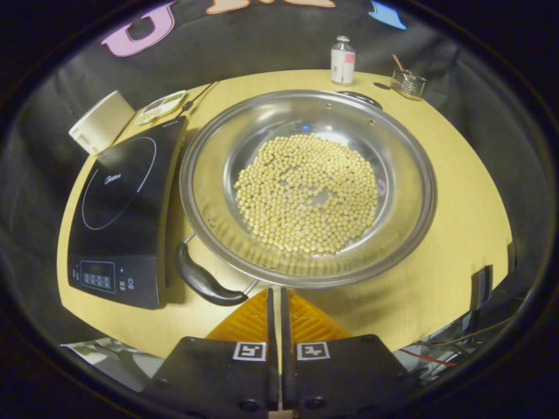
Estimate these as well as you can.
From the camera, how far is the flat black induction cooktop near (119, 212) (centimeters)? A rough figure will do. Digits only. 19
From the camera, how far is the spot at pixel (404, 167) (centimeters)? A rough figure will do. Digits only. 19
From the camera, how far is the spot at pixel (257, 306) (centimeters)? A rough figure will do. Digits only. 11
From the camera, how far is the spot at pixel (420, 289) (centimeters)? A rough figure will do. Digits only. 16
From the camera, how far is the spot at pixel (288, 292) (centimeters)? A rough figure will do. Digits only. 13
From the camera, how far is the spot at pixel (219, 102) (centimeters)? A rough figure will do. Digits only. 37
